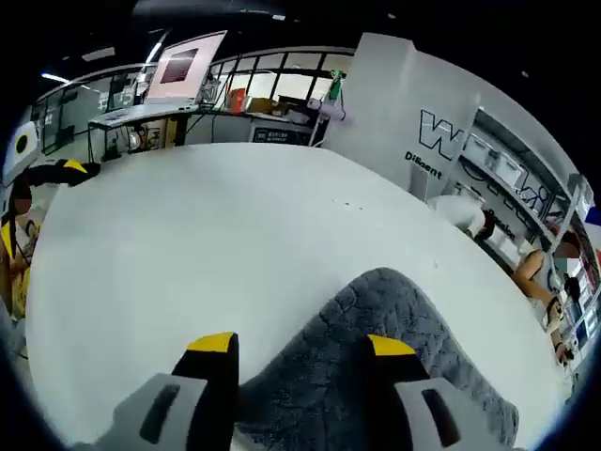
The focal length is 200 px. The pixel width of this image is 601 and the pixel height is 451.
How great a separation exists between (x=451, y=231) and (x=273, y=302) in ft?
2.385

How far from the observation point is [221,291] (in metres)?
0.170

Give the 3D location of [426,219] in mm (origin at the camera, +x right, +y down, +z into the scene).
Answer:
(428, -77, 575)

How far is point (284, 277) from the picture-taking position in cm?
20.9

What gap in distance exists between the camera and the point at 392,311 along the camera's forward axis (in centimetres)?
12.7

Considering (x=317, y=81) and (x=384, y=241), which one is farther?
(x=317, y=81)

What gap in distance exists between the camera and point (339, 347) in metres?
0.103

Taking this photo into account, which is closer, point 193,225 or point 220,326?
point 220,326

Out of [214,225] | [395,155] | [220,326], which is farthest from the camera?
[395,155]

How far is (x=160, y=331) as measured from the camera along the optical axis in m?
0.118

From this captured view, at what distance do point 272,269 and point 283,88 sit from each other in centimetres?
435.7

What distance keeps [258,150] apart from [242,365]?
629mm

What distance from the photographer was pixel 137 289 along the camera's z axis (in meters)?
0.135

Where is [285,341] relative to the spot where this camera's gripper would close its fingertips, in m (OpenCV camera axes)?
(-0.025, 0.028, 0.023)

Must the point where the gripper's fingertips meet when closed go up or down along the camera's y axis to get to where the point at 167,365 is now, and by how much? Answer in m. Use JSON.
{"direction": "down", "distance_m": 0.036}

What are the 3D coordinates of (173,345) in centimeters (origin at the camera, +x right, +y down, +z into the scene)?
(-9.9, 8.0, 11.4)

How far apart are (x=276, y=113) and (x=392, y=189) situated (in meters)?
2.346

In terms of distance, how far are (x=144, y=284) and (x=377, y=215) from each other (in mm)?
449

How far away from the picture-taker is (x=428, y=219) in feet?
1.920

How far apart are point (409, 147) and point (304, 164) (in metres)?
2.164

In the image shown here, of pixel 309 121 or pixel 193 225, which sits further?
pixel 309 121

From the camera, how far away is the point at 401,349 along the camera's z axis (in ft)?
0.271

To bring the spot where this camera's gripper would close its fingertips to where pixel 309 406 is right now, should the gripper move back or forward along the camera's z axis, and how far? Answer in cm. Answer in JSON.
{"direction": "back", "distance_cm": 5.3}

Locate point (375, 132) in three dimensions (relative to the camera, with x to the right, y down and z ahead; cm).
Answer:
(95.3, -142.2, 214.3)

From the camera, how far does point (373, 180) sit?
0.723 meters

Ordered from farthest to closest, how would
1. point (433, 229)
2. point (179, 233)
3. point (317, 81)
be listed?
point (317, 81), point (433, 229), point (179, 233)

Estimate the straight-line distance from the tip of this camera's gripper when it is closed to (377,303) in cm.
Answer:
4.6
